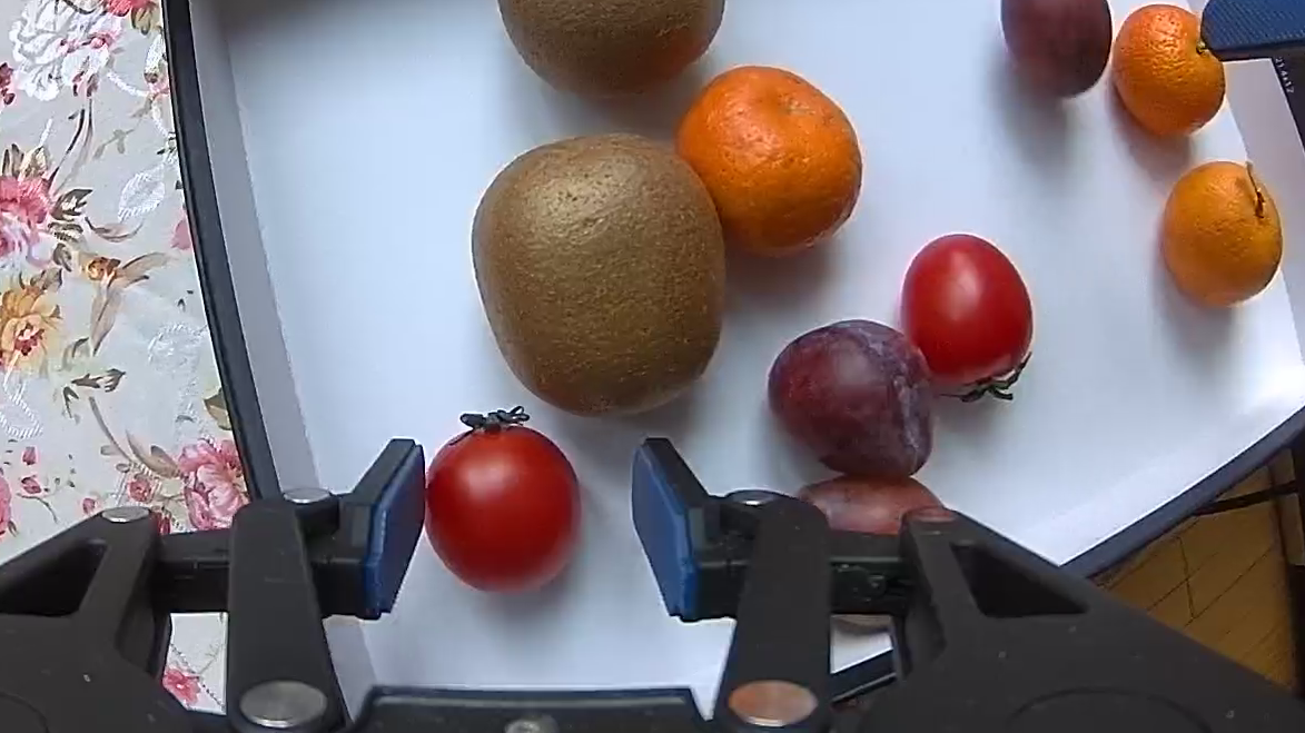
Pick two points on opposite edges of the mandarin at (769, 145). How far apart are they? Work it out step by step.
True size ≈ 4.4 cm
Endpoints: (725, 71), (825, 239)
Apparent size = √((825 − 725)² + (239 − 71)²) = 196 px
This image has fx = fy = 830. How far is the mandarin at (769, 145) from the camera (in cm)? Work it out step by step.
Distance from the camera = focal length × true size ÷ apparent size = 830 × 4.4 ÷ 196 = 18.6 cm
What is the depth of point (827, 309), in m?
0.195
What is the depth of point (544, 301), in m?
0.155
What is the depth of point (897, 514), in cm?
16.0
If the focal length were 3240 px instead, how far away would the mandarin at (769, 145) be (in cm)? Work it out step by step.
Distance from the camera = focal length × true size ÷ apparent size = 3240 × 4.4 ÷ 196 = 72.7 cm
